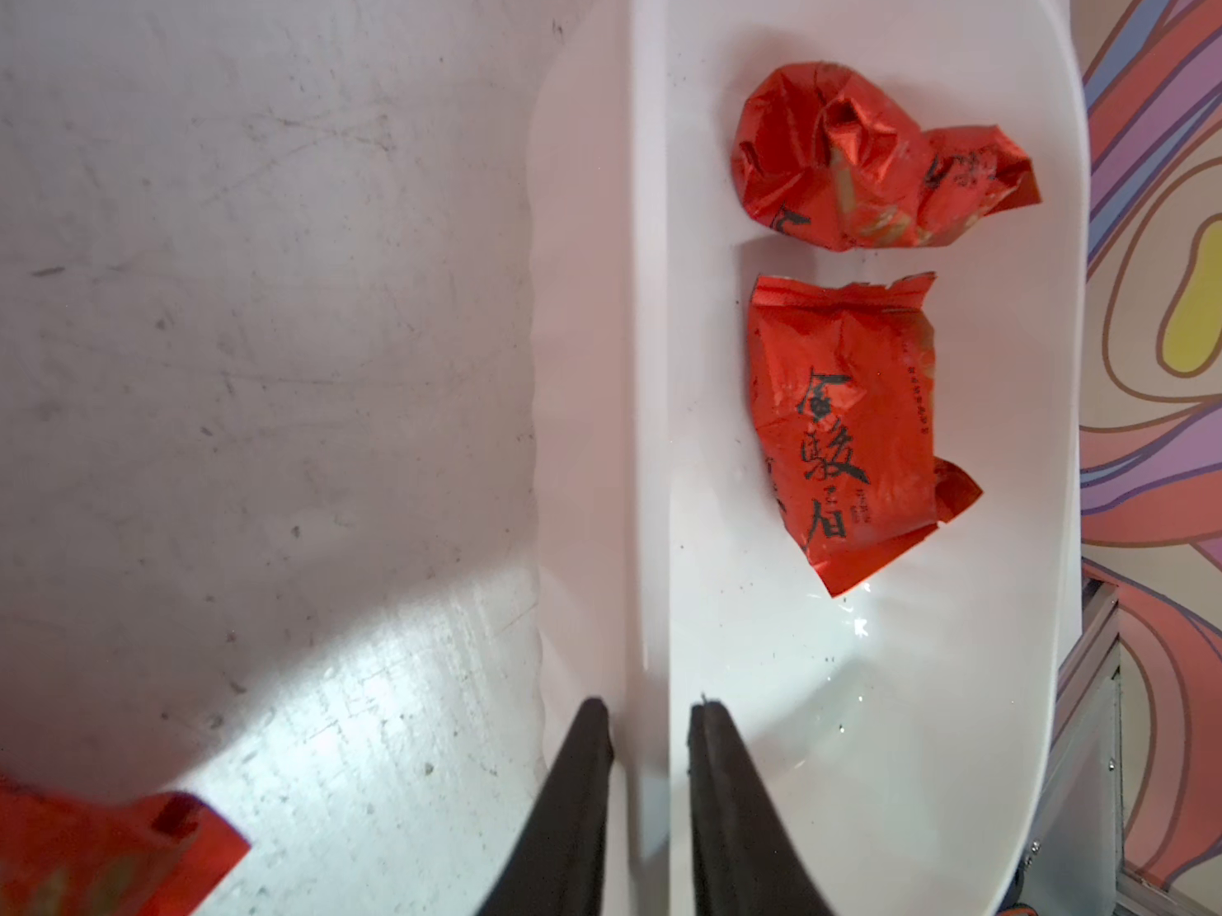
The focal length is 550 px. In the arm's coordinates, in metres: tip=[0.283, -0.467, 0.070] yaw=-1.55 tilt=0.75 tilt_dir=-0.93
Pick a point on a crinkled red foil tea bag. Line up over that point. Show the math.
Crinkled red foil tea bag: at (847, 178)
Where the gripper would land: (648, 733)
Error right in the image: about 0.073 m
Error up in the image: about 0.106 m
Image right, in the arm's axes = (cos(yaw), sin(yaw)) = (cos(-1.55), sin(-1.55)) = (0.021, -1.000)
Image up, in the arm's axes = (-sin(yaw), cos(yaw)) = (1.000, 0.021)
Move = error right * image right + error up * image up = 0.073 * (0.021, -1.000) + 0.106 * (1.000, 0.021) = (0.108, -0.071) m
Goal = tip + move = (0.283, -0.467) + (0.108, -0.071) = (0.391, -0.538) m
Distance to move = sqrt(0.108^2 + (-0.071)^2) = 0.129 m
Lined up before the move (within 0.02 m)? 0.129 >= 0.02, so no
